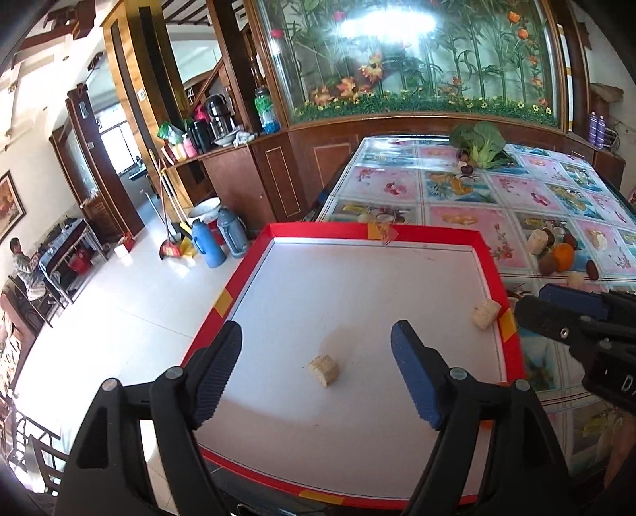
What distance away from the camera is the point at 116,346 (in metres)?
1.177

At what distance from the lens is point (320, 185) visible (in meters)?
1.437

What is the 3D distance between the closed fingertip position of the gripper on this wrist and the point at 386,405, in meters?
0.078

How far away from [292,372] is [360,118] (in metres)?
1.242

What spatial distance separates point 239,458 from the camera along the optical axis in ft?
0.402

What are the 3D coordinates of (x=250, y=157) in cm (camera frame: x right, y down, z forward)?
(-36.2, -58.1, 124.1)

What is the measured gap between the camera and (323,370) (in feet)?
0.482

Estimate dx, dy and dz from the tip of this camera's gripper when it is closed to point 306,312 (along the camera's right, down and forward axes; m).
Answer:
(-0.008, 0.010, 0.082)

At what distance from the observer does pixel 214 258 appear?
4.994 feet

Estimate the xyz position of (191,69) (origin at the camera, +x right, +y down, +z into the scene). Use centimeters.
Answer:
(-224.1, -349.7, 296.4)

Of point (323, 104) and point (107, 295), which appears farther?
point (107, 295)

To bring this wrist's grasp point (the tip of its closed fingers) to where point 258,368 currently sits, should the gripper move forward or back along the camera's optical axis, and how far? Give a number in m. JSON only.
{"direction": "forward", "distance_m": 0.047}

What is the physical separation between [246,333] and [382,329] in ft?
0.383

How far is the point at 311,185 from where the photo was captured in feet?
4.789

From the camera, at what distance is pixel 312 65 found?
100.3 centimetres

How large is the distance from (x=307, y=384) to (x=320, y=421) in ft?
0.102

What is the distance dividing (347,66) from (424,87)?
0.412m

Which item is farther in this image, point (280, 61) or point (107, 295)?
point (107, 295)

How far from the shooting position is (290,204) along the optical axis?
4.968 feet

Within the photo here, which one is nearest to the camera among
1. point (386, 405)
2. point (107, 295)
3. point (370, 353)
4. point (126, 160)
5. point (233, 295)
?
point (386, 405)

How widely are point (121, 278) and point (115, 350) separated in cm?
100.7

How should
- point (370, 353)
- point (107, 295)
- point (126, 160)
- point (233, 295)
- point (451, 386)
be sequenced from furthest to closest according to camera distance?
point (126, 160) > point (107, 295) > point (233, 295) > point (370, 353) > point (451, 386)

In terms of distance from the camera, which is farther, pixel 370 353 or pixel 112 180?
pixel 112 180

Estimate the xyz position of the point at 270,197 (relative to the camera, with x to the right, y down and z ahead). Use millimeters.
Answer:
(-272, -393, 1433)

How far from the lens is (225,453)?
126mm

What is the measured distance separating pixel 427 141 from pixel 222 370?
661mm

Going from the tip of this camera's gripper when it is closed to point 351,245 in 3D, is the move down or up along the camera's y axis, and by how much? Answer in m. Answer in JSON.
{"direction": "up", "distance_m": 0.053}
